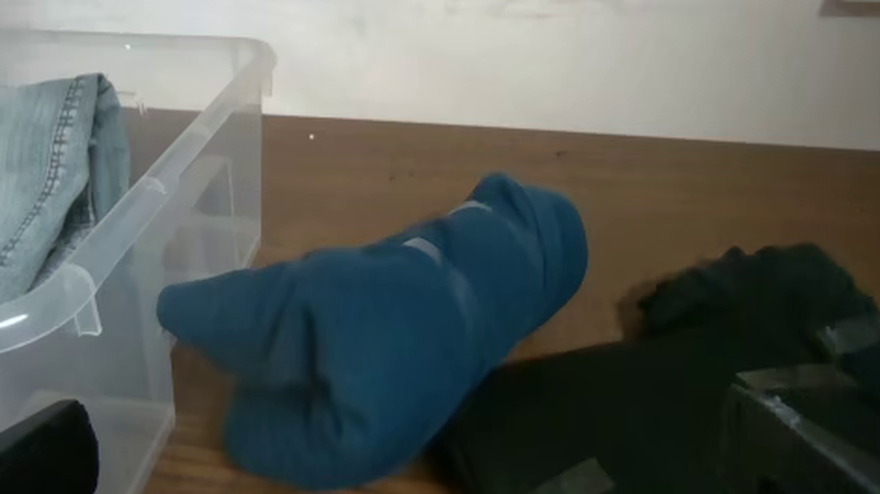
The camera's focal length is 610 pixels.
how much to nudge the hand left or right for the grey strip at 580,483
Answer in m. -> Should be 0.070 m to the right.
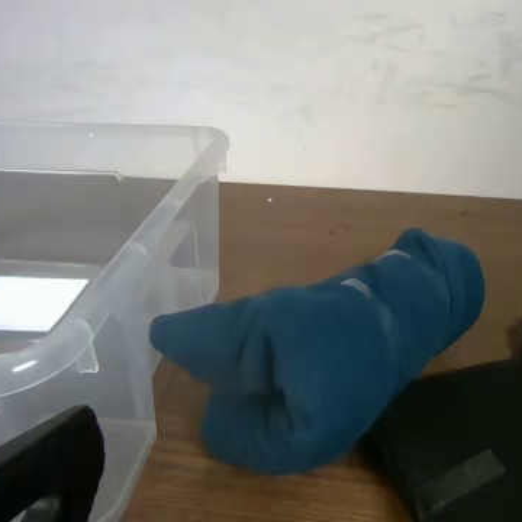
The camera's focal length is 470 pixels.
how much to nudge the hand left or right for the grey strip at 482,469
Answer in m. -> Should be 0.072 m to the right.
